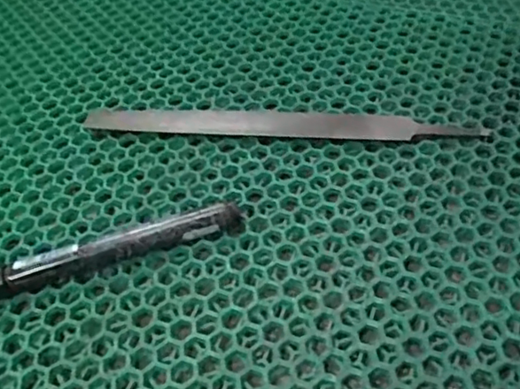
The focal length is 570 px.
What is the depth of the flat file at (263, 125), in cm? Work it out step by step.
Edges: (86, 118), (490, 133)
Actual size ≈ 24.3 cm
Apparent size = √((490 − 86)² + (133 − 118)²) = 404 px
Depth = focal length × actual size / apparent size = 570 × 24.3 / 404 = 34.3 cm
